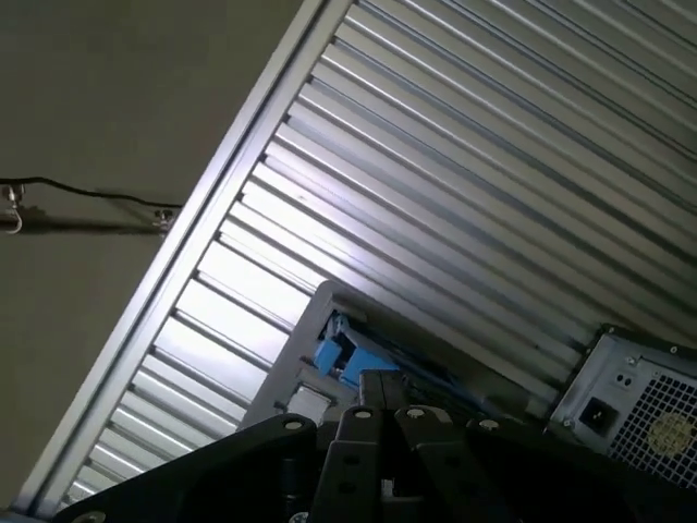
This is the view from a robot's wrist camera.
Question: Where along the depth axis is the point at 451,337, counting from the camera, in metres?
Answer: 0.387 m

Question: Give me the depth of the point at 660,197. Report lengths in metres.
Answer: 0.385 m

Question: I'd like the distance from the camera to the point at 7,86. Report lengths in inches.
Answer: 43.3 in

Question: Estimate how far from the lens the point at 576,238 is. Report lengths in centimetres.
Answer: 38.5 cm

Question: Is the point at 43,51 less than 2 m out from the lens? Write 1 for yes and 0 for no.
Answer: 1

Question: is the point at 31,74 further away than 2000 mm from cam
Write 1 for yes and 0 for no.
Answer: 0

